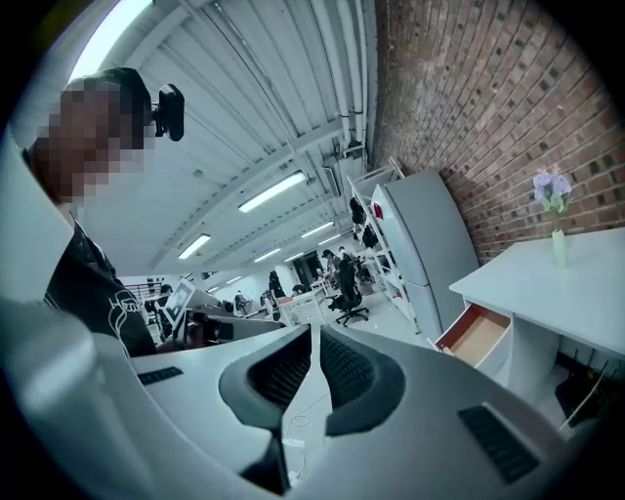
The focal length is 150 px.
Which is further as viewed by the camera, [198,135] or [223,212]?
[223,212]

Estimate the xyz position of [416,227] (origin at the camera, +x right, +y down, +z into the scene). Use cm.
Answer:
(79.6, -17.8, 100.3)

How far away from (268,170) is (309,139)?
0.786 metres

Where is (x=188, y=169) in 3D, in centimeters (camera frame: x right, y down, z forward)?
(-177.6, -114.2, 154.8)

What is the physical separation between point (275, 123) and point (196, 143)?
104.2cm

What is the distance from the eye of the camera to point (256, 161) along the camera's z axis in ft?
6.693

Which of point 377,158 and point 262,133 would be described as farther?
point 377,158

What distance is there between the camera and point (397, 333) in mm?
1641

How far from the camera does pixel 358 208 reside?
1.939m

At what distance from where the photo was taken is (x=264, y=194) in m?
2.304

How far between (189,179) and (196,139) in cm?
70.9

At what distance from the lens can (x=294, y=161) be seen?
7.748 ft

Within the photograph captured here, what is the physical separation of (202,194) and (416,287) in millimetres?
3294

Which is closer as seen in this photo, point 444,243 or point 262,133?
point 444,243

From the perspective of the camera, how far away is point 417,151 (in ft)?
3.820

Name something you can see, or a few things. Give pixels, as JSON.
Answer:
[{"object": "drawer", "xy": [479, 335]}]

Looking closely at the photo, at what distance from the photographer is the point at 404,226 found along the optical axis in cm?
102.1

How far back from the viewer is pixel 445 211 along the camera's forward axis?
94.5 centimetres
